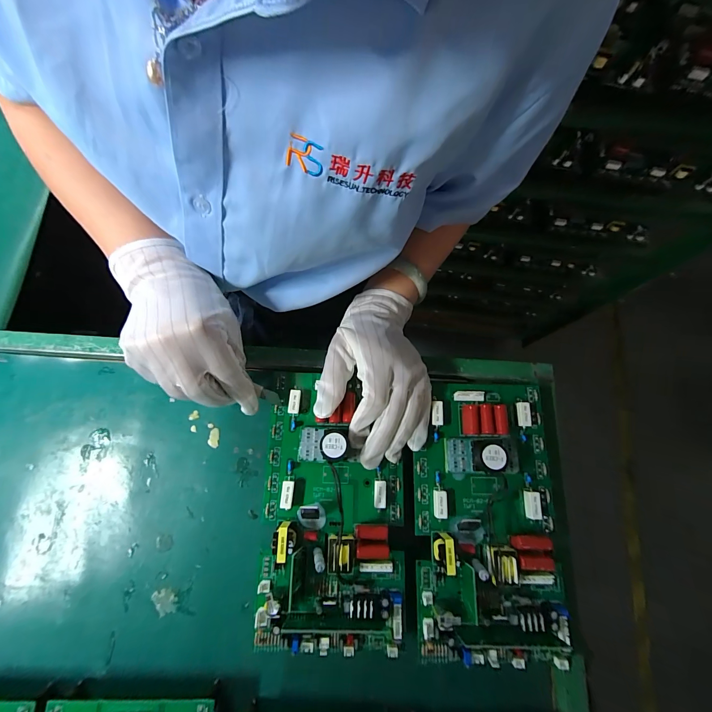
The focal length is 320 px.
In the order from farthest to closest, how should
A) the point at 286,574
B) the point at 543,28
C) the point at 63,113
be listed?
the point at 286,574 > the point at 63,113 > the point at 543,28

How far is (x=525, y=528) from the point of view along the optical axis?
0.946 feet

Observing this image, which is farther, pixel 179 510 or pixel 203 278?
pixel 179 510

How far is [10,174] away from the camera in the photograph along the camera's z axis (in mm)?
680

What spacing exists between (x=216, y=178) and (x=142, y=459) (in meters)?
0.274

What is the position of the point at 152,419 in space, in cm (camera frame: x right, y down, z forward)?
(-20.8, 6.5, 33.2)

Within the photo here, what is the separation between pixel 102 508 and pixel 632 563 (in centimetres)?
155.8

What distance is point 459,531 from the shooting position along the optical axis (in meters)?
0.284

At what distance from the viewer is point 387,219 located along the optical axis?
233mm

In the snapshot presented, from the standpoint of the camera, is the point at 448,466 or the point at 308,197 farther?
the point at 448,466

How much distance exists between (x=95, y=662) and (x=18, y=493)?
0.166 meters

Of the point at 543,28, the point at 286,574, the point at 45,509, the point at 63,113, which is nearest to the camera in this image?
the point at 543,28

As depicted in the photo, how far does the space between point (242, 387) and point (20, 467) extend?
9.61 inches

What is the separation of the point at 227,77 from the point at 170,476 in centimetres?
32.3

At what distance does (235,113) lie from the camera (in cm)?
18.5

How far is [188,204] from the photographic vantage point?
0.227 meters

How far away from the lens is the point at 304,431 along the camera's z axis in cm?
30.2

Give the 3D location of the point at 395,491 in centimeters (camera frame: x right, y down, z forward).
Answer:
(3.6, 12.3, 29.4)

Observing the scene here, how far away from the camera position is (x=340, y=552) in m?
0.264

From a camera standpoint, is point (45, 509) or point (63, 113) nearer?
point (63, 113)

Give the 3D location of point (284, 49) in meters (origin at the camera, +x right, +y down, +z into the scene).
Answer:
(-0.035, -0.152, 0.160)

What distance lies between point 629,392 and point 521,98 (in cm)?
146.9

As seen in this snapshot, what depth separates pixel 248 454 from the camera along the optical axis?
327 mm
